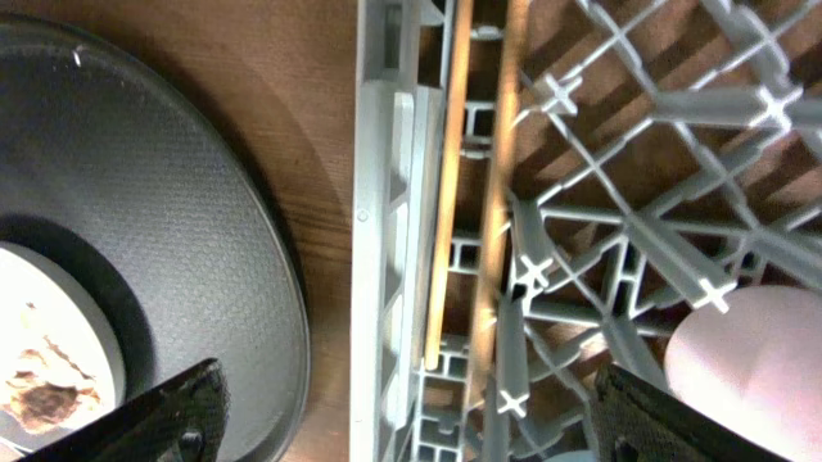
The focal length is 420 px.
| the grey round plate at pixel (x=130, y=199) z distance from camera (inches) | 10.7 |
| side shift to align with the grey round plate at pixel (x=130, y=199) (inches; count right as positive) | -7.2 |
